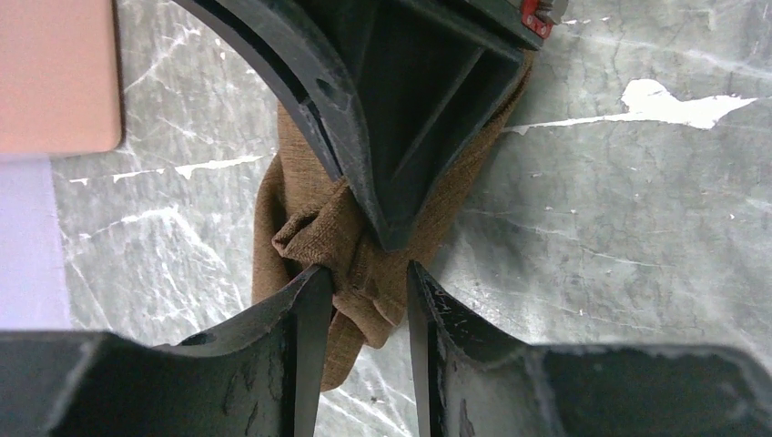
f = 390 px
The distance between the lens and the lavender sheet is 44 centimeters.
